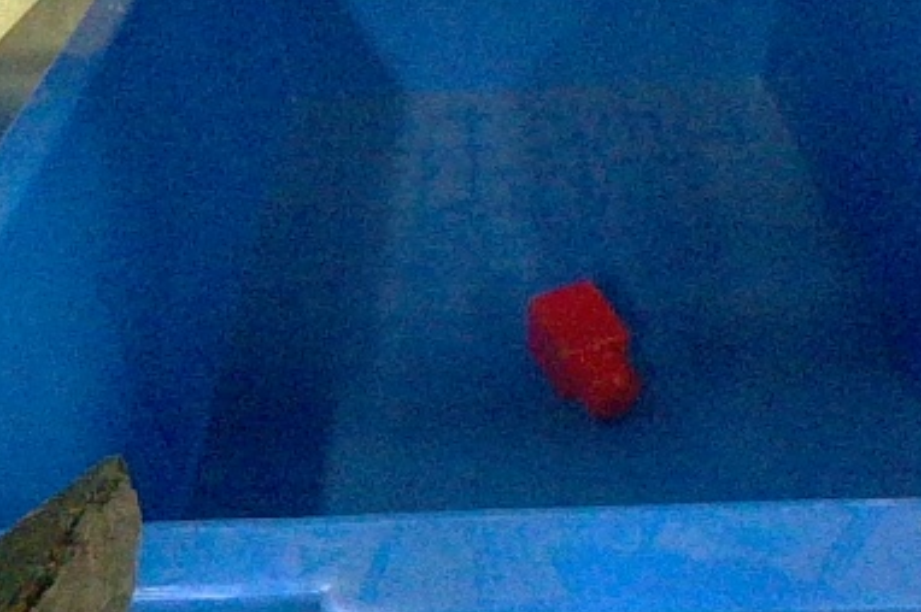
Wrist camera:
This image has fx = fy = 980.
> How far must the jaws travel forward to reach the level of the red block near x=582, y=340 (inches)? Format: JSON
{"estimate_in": 10.5}
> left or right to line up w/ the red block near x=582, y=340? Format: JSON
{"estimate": "right"}
